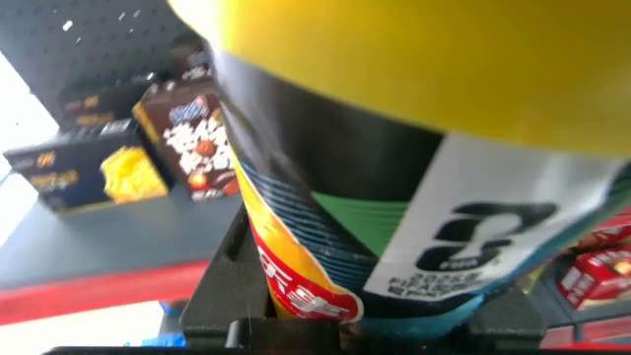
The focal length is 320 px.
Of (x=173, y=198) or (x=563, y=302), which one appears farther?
(x=563, y=302)

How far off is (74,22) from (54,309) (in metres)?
0.37

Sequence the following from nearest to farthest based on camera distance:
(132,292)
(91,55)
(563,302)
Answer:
(132,292) → (91,55) → (563,302)

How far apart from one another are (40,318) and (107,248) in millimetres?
99

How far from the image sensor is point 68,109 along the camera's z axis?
0.48 meters

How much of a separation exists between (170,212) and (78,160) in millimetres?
122

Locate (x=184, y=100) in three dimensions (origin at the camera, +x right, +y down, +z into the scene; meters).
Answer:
(-0.130, -0.084, 0.324)

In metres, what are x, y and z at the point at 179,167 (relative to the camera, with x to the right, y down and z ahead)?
(-0.158, -0.020, 0.380)

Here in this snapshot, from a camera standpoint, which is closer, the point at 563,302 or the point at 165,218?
the point at 165,218

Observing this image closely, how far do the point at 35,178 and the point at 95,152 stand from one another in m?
0.09

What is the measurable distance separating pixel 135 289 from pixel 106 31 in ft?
1.17

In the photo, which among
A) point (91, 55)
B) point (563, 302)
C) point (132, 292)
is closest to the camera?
point (132, 292)

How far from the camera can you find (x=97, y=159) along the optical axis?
0.39 m

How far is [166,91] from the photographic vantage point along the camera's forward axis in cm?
33.3

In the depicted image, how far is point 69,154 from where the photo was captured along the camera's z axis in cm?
37.9

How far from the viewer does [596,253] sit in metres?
0.63

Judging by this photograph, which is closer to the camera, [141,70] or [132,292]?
[132,292]

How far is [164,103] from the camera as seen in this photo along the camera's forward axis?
324 mm

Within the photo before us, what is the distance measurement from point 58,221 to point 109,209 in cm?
6.6

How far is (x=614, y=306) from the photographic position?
2.120 feet

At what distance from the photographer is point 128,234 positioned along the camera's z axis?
0.40 m

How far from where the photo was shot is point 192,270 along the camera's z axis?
1.159 feet

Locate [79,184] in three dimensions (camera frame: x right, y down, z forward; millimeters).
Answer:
(-299, 1, 410)
